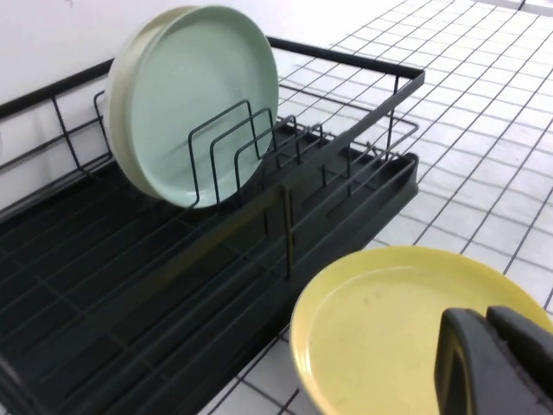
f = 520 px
camera-to-point at (208, 60) distance: 49.1 cm
depth at the point at (501, 104): 70.5 cm
the point at (497, 237) distance from viewpoint: 49.3 cm
camera depth of the point at (9, 182): 53.1 cm
3D distance between the point at (497, 237) and the point at (501, 104): 28.6 cm
the point at (541, 206) distance from lens: 52.9 cm
the point at (267, 19) camera distance: 74.1 cm
